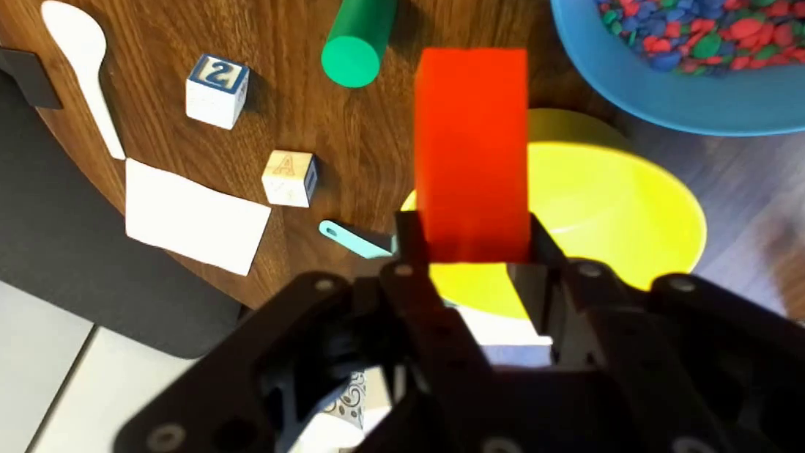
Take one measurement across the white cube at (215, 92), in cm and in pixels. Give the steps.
True span ≈ 4.2 cm
Opposite edges: (205, 123), (226, 60)
Span in the image = √((226 - 205)² + (123 - 60)²) = 66 px
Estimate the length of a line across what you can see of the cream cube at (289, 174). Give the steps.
True span ≈ 4.0 cm
Opposite edges: (287, 205), (292, 151)
Span in the image = √((292 - 287)² + (205 - 151)²) = 54 px
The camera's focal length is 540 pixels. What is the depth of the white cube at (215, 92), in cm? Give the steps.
Distance from the camera = focal length · true span / span in the image = 540 · 4.2 / 66 = 34.4 cm
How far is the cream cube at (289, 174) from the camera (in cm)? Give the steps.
Distance from the camera = focal length · true span / span in the image = 540 · 4.0 / 54 = 40.0 cm
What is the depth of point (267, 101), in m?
0.365
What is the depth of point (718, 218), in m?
0.376
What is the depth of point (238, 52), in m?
0.338
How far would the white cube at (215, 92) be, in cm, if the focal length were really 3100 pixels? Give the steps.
Distance from the camera = focal length · true span / span in the image = 3100 · 4.2 / 66 = 197.3 cm
